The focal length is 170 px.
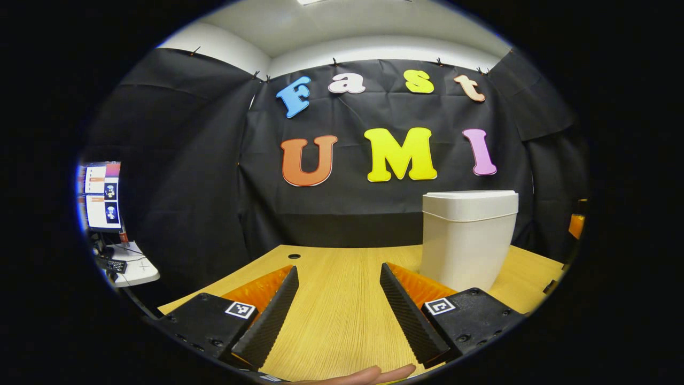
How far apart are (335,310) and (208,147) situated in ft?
2.959

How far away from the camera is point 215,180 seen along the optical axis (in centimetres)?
67.2

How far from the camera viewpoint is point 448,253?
236 mm

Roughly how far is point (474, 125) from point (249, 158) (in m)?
1.252

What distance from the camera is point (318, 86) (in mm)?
820

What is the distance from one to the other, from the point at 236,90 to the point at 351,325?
50.84 inches

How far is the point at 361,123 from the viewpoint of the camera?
2.479ft

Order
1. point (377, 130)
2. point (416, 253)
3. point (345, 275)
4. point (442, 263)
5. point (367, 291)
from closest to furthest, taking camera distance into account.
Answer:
point (442, 263) → point (367, 291) → point (345, 275) → point (416, 253) → point (377, 130)

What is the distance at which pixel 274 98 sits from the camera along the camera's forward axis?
85.2cm

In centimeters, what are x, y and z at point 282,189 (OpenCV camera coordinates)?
(-27.8, -4.7, 80.4)

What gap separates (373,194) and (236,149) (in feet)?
2.518

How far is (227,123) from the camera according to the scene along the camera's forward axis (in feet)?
2.307

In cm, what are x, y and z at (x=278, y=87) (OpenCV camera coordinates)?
(-40.2, -82.3, 85.1)

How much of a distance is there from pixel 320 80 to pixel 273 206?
899 millimetres

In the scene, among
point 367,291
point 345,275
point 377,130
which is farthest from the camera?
point 377,130

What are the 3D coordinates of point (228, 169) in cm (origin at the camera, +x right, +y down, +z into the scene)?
(-58.0, -17.0, 74.3)

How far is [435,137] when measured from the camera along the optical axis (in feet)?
2.298

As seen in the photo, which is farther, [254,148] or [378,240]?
[254,148]

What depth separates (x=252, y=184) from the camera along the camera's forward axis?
80.5cm

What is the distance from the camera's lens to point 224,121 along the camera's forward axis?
677mm

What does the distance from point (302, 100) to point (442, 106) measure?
2.638 ft

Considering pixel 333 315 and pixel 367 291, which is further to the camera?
pixel 367 291

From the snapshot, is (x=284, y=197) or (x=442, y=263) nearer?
(x=442, y=263)
